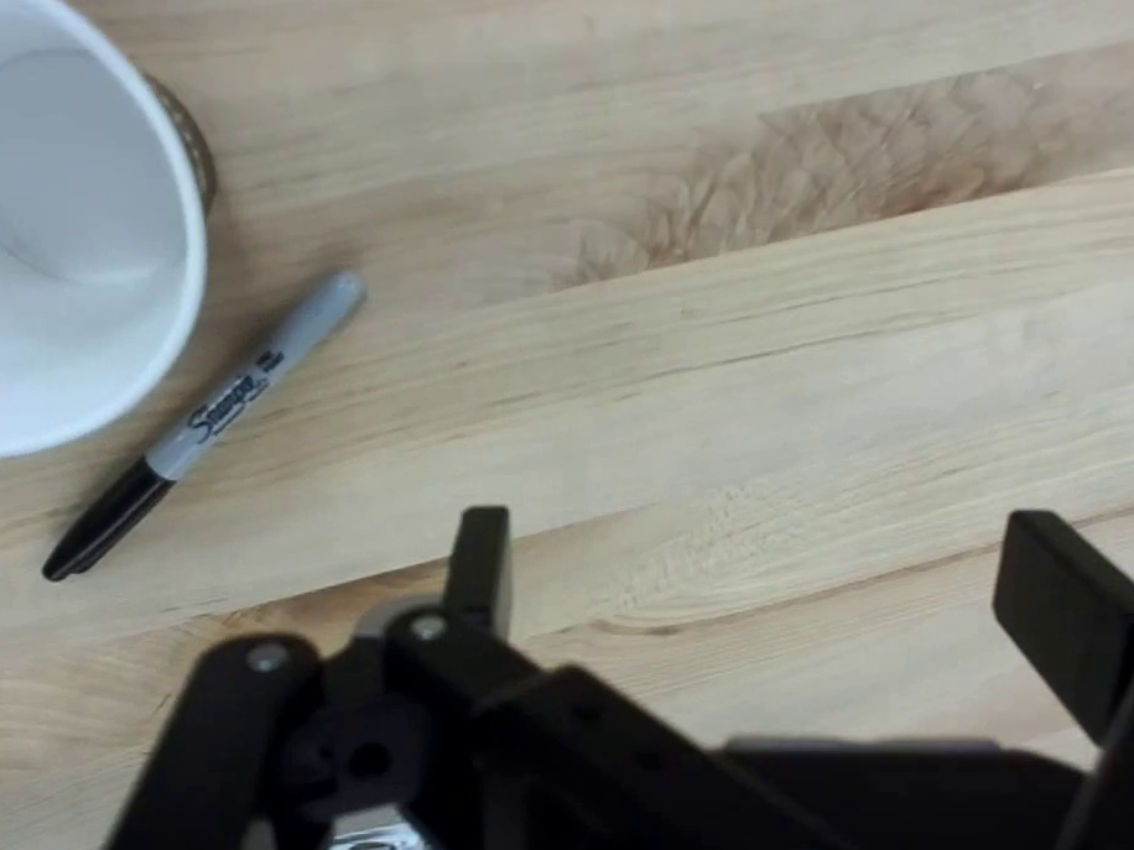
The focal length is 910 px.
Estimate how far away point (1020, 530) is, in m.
0.153
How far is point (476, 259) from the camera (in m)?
0.287
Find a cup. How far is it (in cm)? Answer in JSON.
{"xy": [1, 168], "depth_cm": 24.6}
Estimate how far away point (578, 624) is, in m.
0.343
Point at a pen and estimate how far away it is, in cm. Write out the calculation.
Location: (139, 490)
Edge pixels: (46, 578), (358, 277)
Span in the image = √((358 − 46)² + (578 − 277)²) = 434 px
Physical span ≈ 13.4 cm
Depth = focal length × physical span ÷ span in the image = 910 × 13.4 ÷ 434 = 28.1 cm
